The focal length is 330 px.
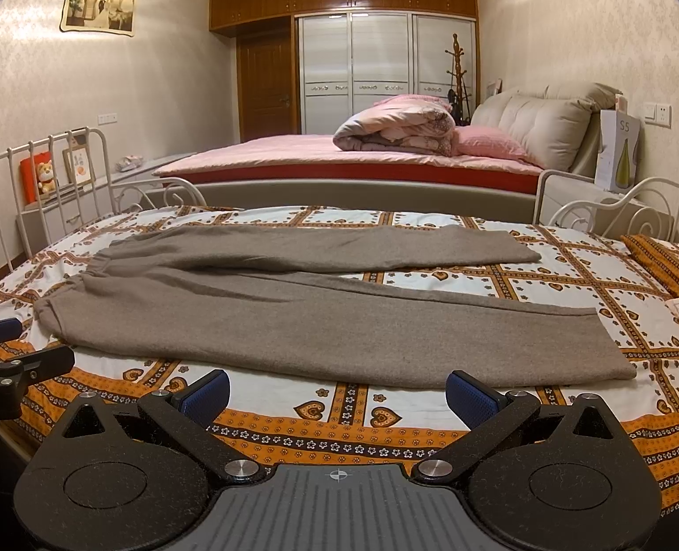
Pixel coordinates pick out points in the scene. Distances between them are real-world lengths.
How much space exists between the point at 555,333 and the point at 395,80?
381.8cm

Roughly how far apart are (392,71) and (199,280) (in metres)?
3.790

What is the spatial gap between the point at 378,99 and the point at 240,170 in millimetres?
2753

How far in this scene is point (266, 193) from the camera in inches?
53.18

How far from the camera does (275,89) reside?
12.515ft

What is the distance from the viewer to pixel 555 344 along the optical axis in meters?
0.323

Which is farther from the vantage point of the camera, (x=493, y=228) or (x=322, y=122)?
(x=322, y=122)

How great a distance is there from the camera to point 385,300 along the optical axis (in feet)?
1.376

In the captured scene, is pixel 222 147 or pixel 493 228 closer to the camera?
pixel 493 228

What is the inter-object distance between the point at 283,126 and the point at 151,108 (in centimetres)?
182.6

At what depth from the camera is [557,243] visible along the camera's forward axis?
24.64 inches

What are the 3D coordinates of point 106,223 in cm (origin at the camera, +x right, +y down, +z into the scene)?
(-73.6, -17.7, 85.0)

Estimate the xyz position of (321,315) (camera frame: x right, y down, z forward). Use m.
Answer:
(-0.022, 0.048, 0.393)

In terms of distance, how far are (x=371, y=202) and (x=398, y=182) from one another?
136 millimetres

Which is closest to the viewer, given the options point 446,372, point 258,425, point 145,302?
point 258,425

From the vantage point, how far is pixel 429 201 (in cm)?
124.9

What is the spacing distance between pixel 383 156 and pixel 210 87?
135.67 inches

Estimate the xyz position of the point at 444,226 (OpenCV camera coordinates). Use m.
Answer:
(0.228, -0.109, 0.694)

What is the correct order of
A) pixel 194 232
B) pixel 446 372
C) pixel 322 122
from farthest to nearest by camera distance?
pixel 322 122 > pixel 194 232 > pixel 446 372

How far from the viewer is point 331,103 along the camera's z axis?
11.768 ft

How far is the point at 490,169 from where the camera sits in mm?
1215

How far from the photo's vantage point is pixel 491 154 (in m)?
1.330

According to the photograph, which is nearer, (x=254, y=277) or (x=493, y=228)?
(x=254, y=277)
